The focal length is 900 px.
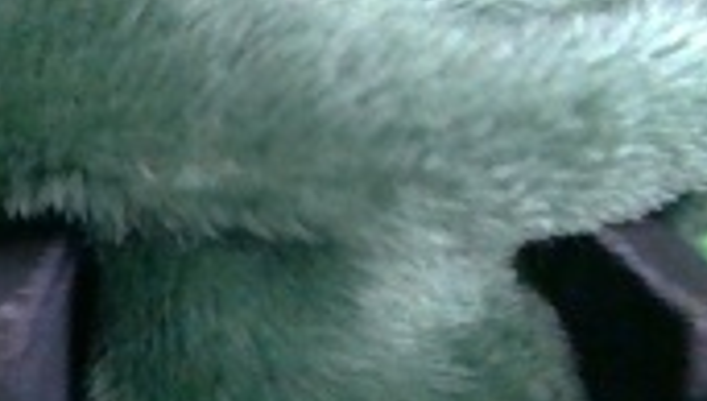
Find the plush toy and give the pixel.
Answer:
(250, 109)

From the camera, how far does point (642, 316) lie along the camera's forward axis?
80 mm

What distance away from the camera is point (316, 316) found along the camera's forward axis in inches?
3.27

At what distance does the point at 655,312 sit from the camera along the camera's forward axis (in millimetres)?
78

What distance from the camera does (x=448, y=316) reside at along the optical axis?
86 mm

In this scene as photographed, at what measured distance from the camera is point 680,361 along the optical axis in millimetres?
75

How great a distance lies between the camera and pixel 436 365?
85 millimetres

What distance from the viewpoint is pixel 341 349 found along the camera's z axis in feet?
0.27

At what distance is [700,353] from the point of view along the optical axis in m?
0.07
